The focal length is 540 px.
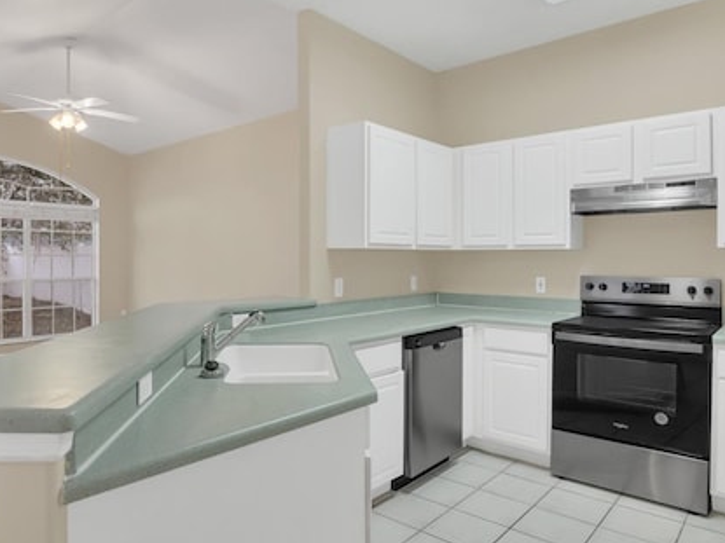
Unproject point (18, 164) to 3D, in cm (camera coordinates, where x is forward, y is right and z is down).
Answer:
(712, -475, -147)

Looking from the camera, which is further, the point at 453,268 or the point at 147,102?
the point at 147,102

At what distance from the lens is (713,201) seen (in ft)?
10.3

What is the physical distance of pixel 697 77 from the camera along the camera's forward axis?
11.5 ft

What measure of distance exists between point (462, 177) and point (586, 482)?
2.13 m

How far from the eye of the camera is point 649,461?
2989 mm

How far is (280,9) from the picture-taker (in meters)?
4.03

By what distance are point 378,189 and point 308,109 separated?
2.19 feet

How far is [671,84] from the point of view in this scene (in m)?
3.58

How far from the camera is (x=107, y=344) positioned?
1.43 metres

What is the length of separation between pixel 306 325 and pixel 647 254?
2191 mm

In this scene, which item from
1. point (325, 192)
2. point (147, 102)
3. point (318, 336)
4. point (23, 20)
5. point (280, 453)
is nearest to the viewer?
point (280, 453)

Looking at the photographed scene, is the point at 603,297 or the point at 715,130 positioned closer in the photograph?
the point at 715,130

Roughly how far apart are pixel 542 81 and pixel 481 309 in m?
1.71

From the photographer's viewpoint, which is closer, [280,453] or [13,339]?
[280,453]

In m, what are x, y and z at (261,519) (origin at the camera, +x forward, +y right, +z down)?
(1.22, -0.23, 0.57)

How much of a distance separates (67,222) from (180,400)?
7.55 m

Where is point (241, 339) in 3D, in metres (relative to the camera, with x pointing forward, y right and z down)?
(2.44, -0.55, 0.31)

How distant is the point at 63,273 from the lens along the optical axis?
7.78 meters

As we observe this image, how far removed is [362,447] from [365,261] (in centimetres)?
241

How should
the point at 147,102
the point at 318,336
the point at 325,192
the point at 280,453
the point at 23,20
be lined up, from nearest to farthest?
1. the point at 280,453
2. the point at 318,336
3. the point at 325,192
4. the point at 23,20
5. the point at 147,102

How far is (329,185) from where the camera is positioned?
3.47 metres

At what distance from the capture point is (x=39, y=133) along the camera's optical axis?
7188mm
